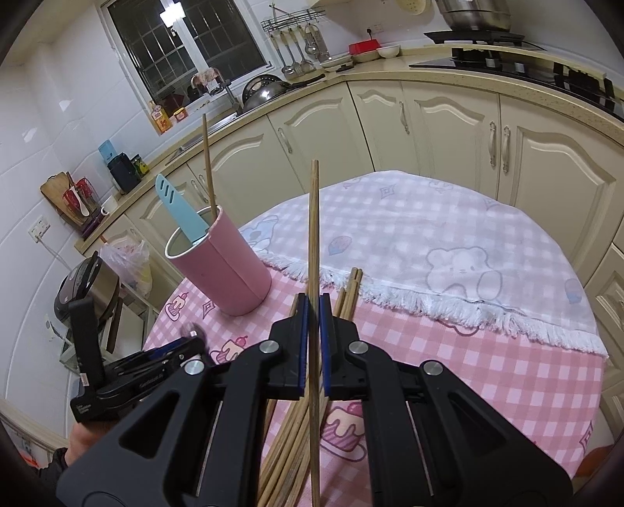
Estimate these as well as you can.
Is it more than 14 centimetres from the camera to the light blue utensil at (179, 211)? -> yes
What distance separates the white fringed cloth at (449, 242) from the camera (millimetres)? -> Depth: 229 millimetres.
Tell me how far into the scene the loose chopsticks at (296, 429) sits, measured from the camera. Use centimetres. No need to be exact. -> Somewhere near 15 centimetres.
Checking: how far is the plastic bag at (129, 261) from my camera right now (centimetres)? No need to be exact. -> The plastic bag at (129, 261) sits about 94 centimetres away.
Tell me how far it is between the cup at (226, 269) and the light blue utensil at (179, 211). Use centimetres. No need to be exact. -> It's about 10 centimetres.
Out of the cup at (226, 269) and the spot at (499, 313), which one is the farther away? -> The cup at (226, 269).
